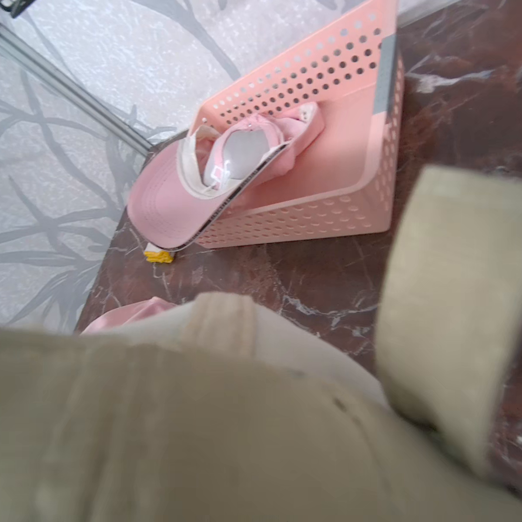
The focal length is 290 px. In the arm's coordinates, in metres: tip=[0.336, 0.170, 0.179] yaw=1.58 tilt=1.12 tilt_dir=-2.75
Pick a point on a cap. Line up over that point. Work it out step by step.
Cap: at (165, 429)
Spot straight below the gripper: (405, 439)
Gap right in the image ≈ 0.012 m (measured parallel to the ground, though from here the point appears left of the landing spot)
Gap up in the image ≈ -0.002 m
Image right, in the arm's axes = (cos(yaw), sin(yaw)) = (cos(1.58), sin(1.58)) = (-0.009, 1.000)
Image up, in the arm's axes = (-sin(yaw), cos(yaw)) = (-1.000, -0.009)
Move = gap right * image right + gap up * image up = 0.012 * (-0.009, 1.000) + (-0.002) * (-1.000, -0.009) = (0.002, 0.012) m
Goal = tip + move = (0.336, 0.170) + (0.002, 0.012) = (0.338, 0.182) m
Length of the move = sqrt(0.002^2 + 0.012^2) = 0.012 m
Lined up before the move (within 0.02 m)? 0.012 < 0.02, so yes
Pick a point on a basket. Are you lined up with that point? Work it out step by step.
Basket: at (299, 216)
Spot straight below the gripper: (405, 439)
Gap right in the image ≈ -0.040 m
Gap up in the image ≈ 0.172 m
Image right, in the arm's axes = (cos(yaw), sin(yaw)) = (cos(1.58), sin(1.58)) = (-0.009, 1.000)
Image up, in the arm's axes = (-sin(yaw), cos(yaw)) = (-1.000, -0.009)
Move = gap right * image right + gap up * image up = -0.040 * (-0.009, 1.000) + 0.172 * (-1.000, -0.009) = (-0.172, -0.042) m
Goal = tip + move = (0.336, 0.170) + (-0.172, -0.042) = (0.164, 0.128) m
Length of the move = sqrt((-0.172)^2 + (-0.042)^2) = 0.177 m
Lined up (within 0.02 m)? 0.177 >= 0.02, so no
